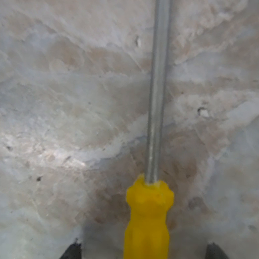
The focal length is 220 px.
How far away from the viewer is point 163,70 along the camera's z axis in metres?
0.077

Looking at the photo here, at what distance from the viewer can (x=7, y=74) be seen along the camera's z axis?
3.32 inches

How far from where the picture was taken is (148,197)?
3.15 inches

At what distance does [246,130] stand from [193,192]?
30mm

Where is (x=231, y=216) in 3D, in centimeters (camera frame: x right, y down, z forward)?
(4.2, 3.4, 8.9)

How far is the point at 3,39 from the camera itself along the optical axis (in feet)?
0.267

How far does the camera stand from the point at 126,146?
86 millimetres

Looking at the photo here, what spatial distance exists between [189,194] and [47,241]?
0.065 meters

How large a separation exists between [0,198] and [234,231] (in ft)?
0.323

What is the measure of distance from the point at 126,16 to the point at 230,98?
4.5cm

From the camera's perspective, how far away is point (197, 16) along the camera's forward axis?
72 mm

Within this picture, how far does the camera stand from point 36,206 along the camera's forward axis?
9.8 cm

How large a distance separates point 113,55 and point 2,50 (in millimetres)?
39

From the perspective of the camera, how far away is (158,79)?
77 mm

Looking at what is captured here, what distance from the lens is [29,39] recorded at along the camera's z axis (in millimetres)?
80

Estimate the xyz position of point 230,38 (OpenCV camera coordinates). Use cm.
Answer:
(3.4, -2.9, 7.2)

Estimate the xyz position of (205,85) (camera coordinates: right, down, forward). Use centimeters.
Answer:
(2.7, -1.4, 7.7)

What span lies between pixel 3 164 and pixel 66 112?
34 mm
